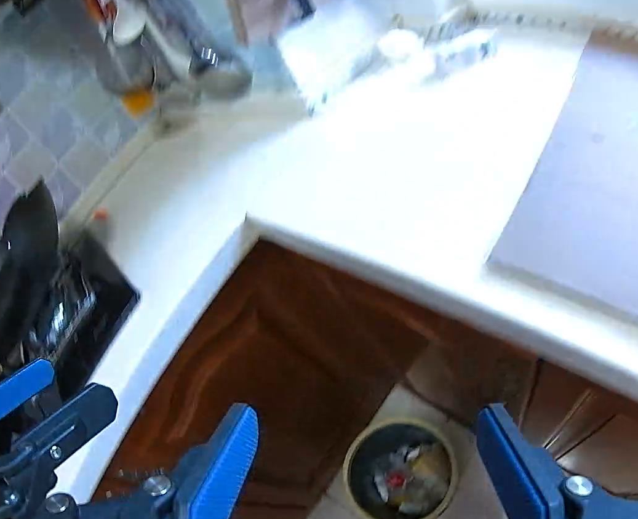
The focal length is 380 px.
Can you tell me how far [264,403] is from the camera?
0.602 metres

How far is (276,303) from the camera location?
555mm

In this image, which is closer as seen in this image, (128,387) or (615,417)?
(615,417)

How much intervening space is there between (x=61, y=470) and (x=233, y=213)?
413 mm

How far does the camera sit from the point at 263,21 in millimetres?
391

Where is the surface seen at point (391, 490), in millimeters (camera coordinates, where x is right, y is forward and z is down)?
(160, 756, 539)

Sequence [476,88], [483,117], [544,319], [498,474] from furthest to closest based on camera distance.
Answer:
[476,88]
[483,117]
[544,319]
[498,474]

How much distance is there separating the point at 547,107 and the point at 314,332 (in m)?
0.498

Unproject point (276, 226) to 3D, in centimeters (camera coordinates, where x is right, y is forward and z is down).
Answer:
(-4.6, 40.7, -3.5)

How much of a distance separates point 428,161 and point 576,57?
0.315 meters

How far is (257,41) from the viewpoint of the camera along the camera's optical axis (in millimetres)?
407

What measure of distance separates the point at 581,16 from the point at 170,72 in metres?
0.686

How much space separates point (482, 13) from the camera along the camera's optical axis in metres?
0.536

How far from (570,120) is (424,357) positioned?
0.372m

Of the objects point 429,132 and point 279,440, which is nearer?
point 429,132

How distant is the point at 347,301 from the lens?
54.4 centimetres

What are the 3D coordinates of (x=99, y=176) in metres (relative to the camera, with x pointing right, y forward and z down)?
(-0.522, 0.773, -0.209)

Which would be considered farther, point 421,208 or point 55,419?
point 421,208

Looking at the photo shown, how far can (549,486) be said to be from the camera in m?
0.062

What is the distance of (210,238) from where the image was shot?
0.449m

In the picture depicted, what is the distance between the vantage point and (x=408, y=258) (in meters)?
0.304

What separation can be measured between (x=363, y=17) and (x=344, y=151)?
292 mm

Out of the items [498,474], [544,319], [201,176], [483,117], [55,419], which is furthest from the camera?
[201,176]
